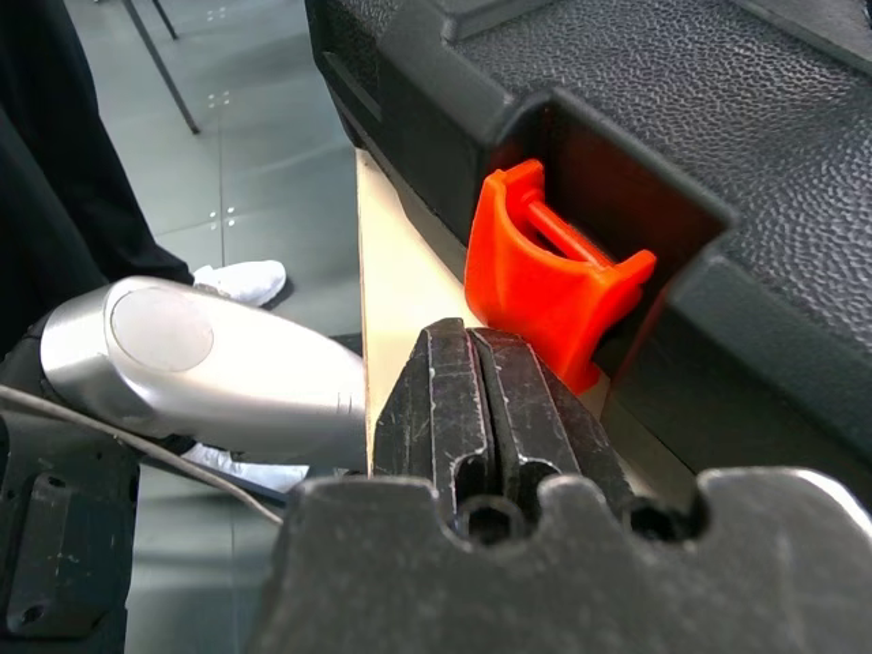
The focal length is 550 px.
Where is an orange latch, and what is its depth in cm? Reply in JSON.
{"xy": [545, 279], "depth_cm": 8.3}
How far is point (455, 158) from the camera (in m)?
0.099
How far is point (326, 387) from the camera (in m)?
0.339
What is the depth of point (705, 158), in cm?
7.6
